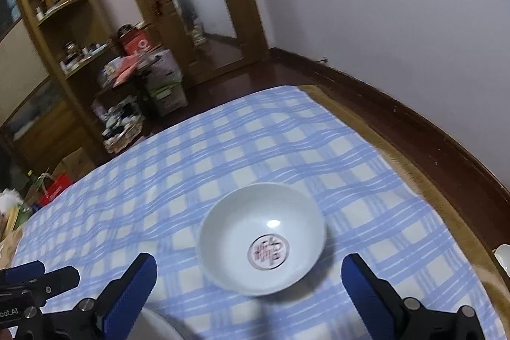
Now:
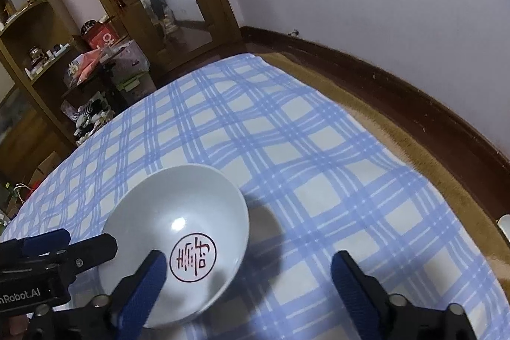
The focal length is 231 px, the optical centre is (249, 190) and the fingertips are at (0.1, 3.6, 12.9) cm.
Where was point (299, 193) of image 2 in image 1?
[345, 211]
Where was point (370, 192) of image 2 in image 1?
[393, 214]
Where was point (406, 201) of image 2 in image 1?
[417, 222]
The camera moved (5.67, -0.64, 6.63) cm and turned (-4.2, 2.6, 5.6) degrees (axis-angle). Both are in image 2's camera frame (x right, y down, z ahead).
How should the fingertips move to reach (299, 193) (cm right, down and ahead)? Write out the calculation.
Same point in image 1: (345, 211)
Lens distortion: too large to triangulate
Depth by eye ≈ 17.9 cm
Right of the camera = (x - centre x) × depth / focal length = (299 - 249) × 17.9 / 231 = 3.9 cm
Down from the camera = (y - centre y) × depth / focal length = (193 - 190) × 17.9 / 231 = 0.2 cm
From the fingertips = (right, down, depth) - fingertips = (3.9, 0.2, 17.9) - (0.1, 3.6, 12.9) = (3.8, -3.4, 5.0) cm
Is that point where the fingertips would close? no
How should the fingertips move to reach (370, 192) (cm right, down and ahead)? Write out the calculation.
Same point in image 1: (393, 214)
Lens distortion: too large to triangulate
Depth by eye ≈ 16.3 cm
Right of the camera ≈ 9.5 cm
Down from the camera ≈ 0.2 cm
From the fingertips = (right, down, depth) - fingertips = (9.5, 0.2, 16.3) - (0.1, 3.6, 12.9) = (9.4, -3.4, 3.4) cm
Is that point where the fingertips would close? no
